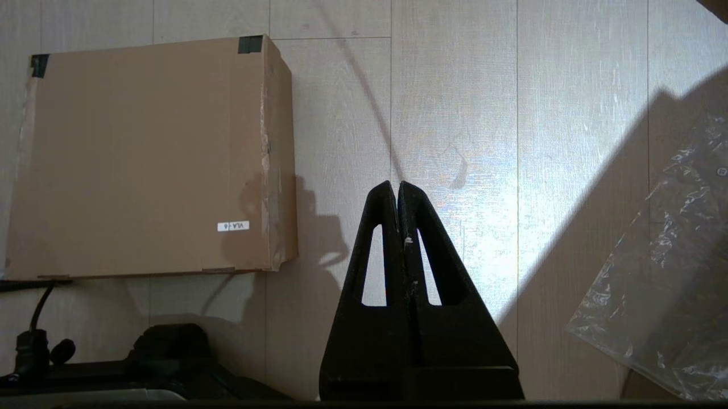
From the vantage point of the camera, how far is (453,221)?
0.582 m

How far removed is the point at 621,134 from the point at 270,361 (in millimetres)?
666

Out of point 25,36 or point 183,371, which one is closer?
point 183,371

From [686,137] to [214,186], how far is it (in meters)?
0.689

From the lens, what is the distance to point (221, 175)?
45.9 centimetres

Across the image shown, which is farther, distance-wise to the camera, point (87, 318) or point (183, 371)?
point (87, 318)

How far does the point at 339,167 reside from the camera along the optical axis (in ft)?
1.953

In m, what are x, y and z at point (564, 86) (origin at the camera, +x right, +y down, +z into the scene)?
(0.307, -0.184, 0.564)

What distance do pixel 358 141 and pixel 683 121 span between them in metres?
0.499

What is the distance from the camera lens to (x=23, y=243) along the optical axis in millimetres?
458

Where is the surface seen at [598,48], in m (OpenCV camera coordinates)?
(0.357, -0.241, 0.559)

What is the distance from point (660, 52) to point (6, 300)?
116.4 centimetres

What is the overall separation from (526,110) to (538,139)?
0.161ft

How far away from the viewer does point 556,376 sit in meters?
0.568

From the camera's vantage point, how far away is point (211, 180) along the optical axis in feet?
1.507

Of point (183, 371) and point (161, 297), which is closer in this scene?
point (183, 371)

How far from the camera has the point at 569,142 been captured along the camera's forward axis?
0.566m

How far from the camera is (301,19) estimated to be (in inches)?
23.40

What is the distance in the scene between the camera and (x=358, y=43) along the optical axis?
1.929 ft

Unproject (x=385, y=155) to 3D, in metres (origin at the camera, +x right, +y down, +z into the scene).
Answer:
(0.031, -0.079, 0.589)

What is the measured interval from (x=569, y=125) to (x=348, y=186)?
357 millimetres
